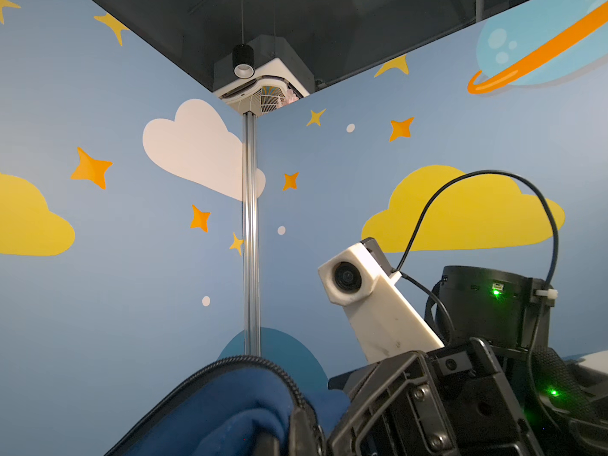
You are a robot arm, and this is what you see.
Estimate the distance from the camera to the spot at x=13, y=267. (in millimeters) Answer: 373
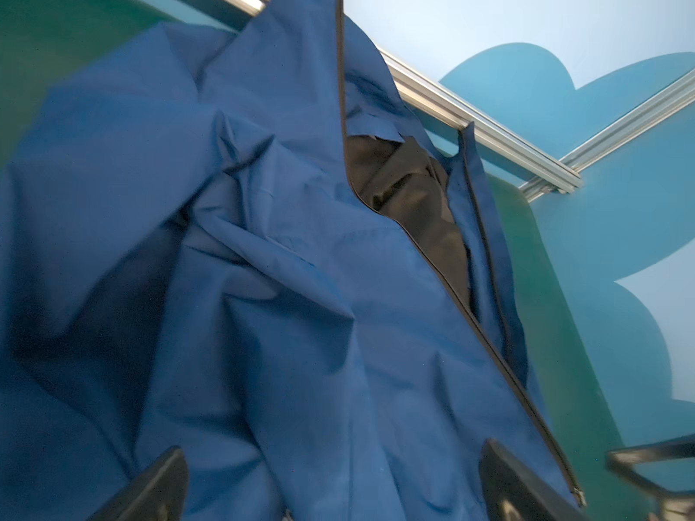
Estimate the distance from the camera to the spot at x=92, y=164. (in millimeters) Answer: 149
